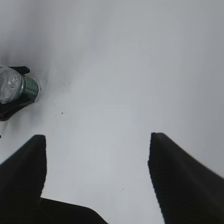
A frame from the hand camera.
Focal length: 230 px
If we only count the gripper's forward direction, how far is the bottle seen at (9, 85) from the fingertips? I need it in cm. Return JSON. Answer: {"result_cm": 24.5}
Measure the sideways offset of the bottle seen at (9, 85) from the jaws. I need it in cm. Return JSON. Use signs: + is right. Answer: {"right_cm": -13.5}
